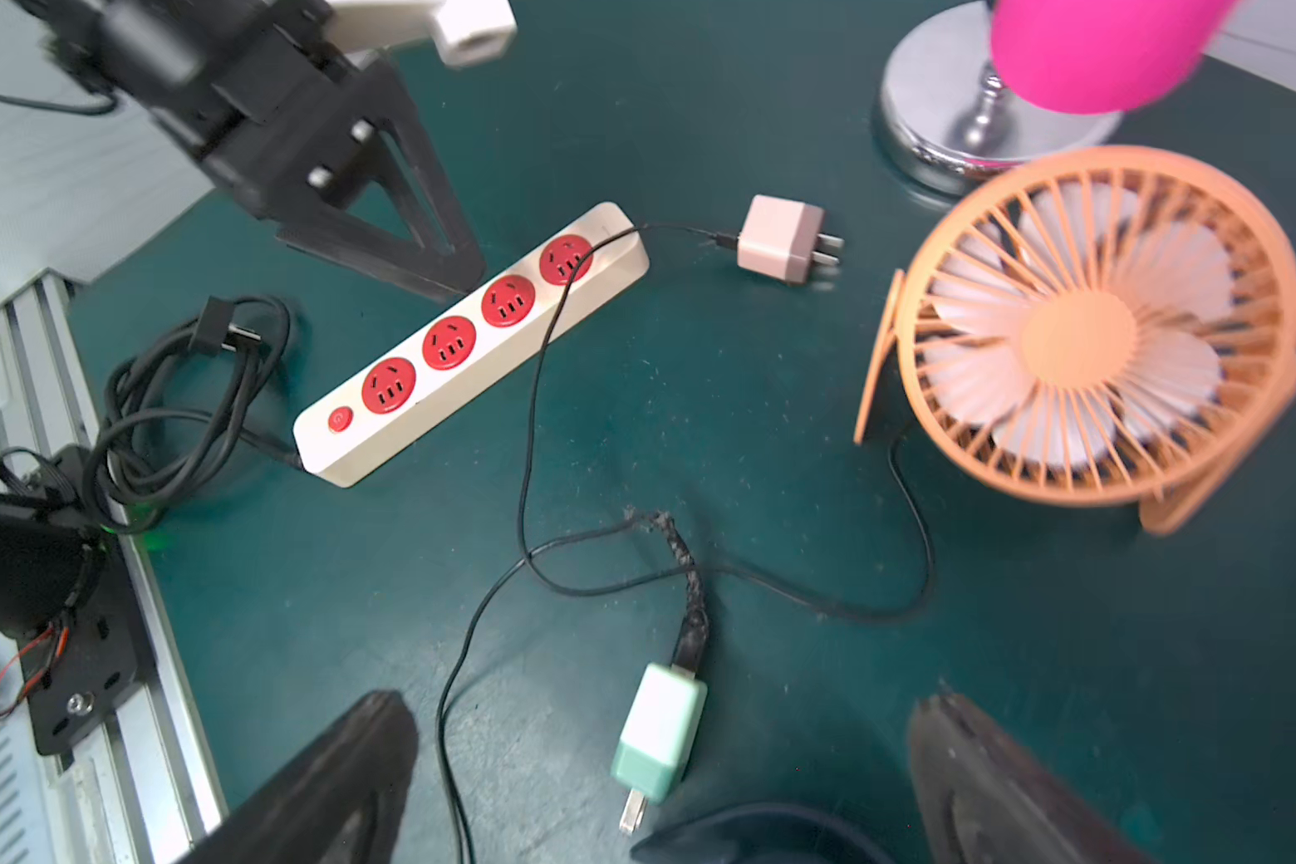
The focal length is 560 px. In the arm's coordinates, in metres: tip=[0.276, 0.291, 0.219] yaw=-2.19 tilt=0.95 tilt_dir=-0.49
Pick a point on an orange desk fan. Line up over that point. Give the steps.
Orange desk fan: at (1094, 311)
Going straight down, the gripper lands at: (727, 724)
Error right in the image ≈ 0.160 m
Error up in the image ≈ 0.139 m
Image right, in the arm's axes = (cos(yaw), sin(yaw)) = (cos(-2.19), sin(-2.19)) = (-0.580, -0.814)
Image up, in the arm's axes = (-sin(yaw), cos(yaw)) = (0.814, -0.580)
Move = error right × image right + error up × image up = 0.160 × (-0.580, -0.814) + 0.139 × (0.814, -0.580) = (0.020, -0.211) m
Goal = tip + move = (0.276, 0.291) + (0.020, -0.211) = (0.296, 0.080) m
Length of the move = √(0.020² + (-0.211)²) = 0.212 m
Lined up to begin with (within 0.02 m)? 0.212 ≥ 0.02, so no
